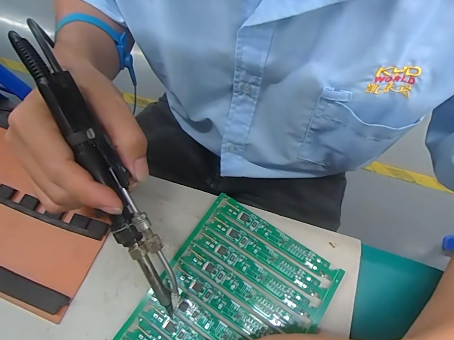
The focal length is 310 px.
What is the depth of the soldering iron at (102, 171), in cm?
21.3
